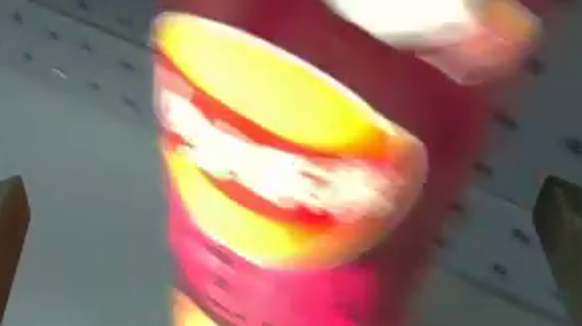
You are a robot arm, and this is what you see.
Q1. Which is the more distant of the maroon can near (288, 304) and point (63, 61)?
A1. point (63, 61)

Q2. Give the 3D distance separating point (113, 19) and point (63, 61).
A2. 50 mm

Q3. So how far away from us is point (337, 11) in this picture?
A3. 88 mm

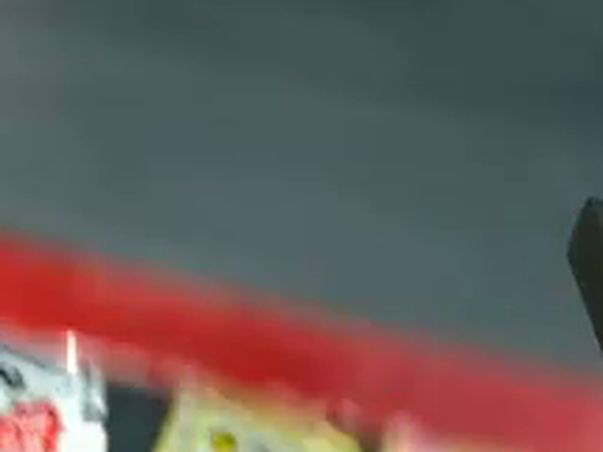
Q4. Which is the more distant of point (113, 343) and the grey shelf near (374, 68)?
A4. the grey shelf near (374, 68)

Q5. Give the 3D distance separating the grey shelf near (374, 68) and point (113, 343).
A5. 198 mm

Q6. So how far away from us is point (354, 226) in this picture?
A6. 390 mm

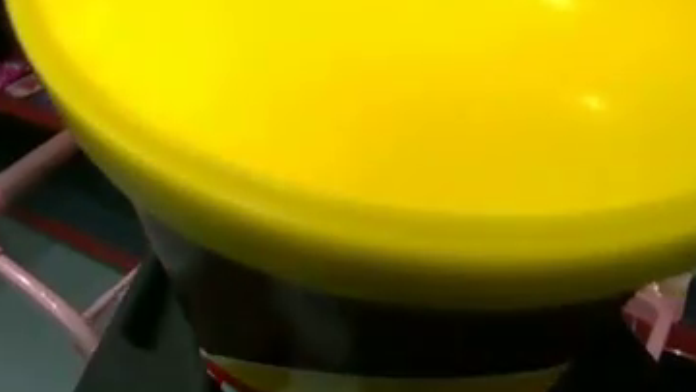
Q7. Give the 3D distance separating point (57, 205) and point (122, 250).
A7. 354 mm

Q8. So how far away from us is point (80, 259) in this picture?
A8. 1828 mm

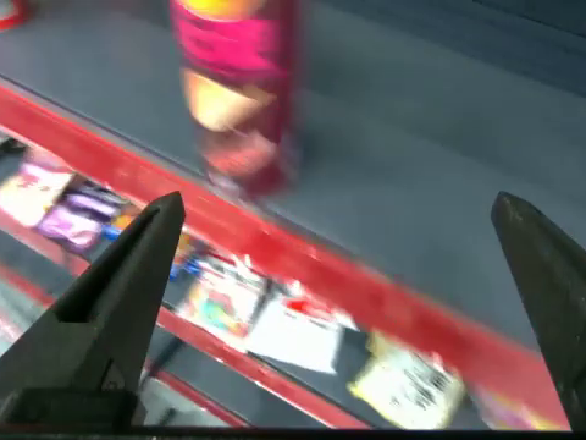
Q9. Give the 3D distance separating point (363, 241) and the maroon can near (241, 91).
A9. 136 mm

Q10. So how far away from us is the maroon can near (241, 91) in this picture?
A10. 194 mm

